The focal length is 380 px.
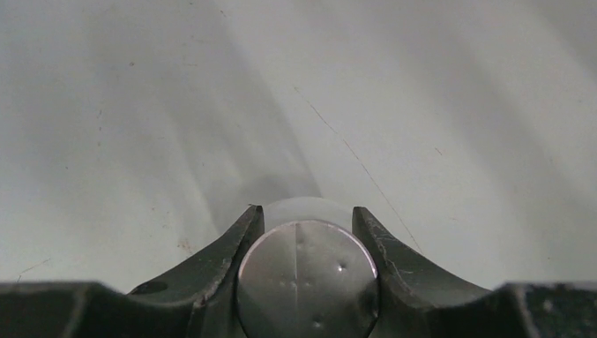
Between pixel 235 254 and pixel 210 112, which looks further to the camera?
pixel 210 112

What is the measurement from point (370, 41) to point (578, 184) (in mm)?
236

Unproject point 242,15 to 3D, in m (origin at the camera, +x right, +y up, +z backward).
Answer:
(-0.057, 0.159, -0.396)

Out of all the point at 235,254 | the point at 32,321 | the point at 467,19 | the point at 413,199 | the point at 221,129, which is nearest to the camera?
the point at 32,321

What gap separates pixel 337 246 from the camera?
0.304ft

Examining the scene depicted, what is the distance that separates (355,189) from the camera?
336 millimetres

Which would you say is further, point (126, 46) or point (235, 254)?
point (126, 46)

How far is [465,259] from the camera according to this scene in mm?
313

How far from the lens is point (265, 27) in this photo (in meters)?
0.390

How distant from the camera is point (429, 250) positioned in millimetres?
317

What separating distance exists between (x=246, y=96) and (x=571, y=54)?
13.05 inches

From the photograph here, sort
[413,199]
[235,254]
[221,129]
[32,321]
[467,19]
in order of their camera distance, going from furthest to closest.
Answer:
[467,19] > [221,129] > [413,199] > [235,254] > [32,321]

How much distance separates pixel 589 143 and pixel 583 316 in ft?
1.314

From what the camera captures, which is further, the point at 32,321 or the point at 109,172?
the point at 109,172

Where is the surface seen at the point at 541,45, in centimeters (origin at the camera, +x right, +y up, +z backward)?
(24.9, 12.7, -37.3)

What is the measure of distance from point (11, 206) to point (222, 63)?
0.226 m

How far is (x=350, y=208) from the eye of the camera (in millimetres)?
330

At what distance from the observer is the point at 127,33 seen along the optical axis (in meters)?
0.393

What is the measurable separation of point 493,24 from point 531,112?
0.104m

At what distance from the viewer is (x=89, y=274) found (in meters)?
0.322

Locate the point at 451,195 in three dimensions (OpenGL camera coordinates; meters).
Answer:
(0.136, -0.024, -0.331)

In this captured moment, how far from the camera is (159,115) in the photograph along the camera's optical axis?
0.364 metres

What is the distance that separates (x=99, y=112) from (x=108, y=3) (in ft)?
0.418
